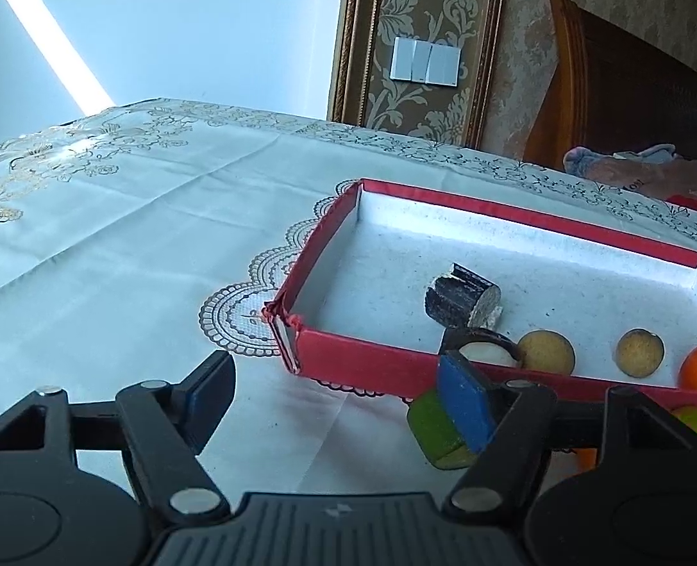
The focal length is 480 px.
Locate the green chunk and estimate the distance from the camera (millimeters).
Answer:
(431, 431), 175 millimeters

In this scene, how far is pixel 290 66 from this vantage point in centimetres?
85.5

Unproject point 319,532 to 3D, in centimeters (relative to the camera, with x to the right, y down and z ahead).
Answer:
(-0.4, 3.2, 5.5)

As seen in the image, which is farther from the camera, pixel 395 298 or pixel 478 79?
pixel 478 79

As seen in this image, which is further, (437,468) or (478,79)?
(478,79)

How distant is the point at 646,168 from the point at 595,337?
1115 millimetres

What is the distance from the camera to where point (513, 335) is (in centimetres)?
26.5

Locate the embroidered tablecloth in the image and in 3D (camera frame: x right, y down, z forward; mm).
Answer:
(99,229), at (-176, -36, 306)

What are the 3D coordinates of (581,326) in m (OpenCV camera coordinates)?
(0.148, 0.030, 0.280)

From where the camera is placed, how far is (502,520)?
6.0 cm

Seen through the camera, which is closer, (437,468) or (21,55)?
(437,468)

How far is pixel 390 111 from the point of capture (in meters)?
0.95

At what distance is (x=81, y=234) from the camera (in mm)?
295

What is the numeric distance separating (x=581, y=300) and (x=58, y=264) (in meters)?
0.35

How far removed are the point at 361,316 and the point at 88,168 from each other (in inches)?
12.42

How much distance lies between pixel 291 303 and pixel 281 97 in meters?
0.77

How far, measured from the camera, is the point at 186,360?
21.3 cm

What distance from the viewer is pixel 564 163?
1117 millimetres

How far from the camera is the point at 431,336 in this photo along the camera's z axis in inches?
10.05
